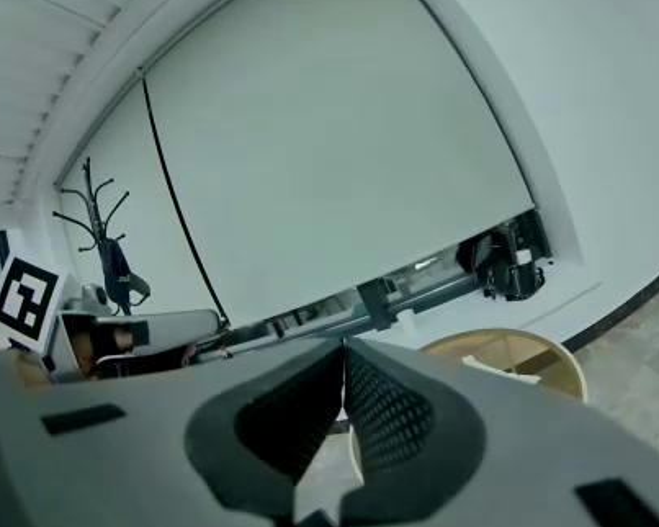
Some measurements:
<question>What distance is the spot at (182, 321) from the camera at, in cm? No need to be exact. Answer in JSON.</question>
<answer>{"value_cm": 19}</answer>
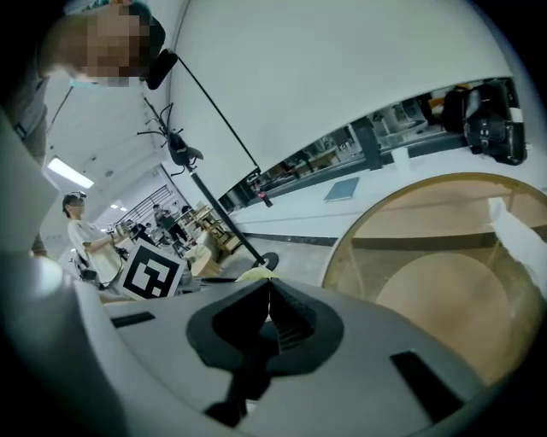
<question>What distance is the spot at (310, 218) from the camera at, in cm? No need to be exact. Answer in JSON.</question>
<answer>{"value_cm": 83}</answer>
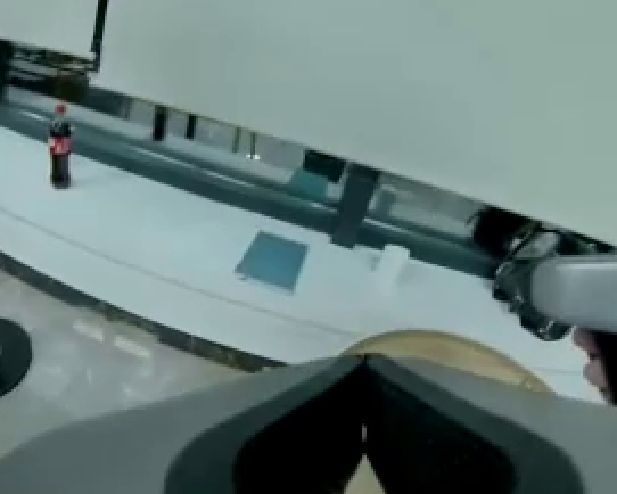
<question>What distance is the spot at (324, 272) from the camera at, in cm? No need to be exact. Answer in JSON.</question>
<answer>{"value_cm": 94}</answer>
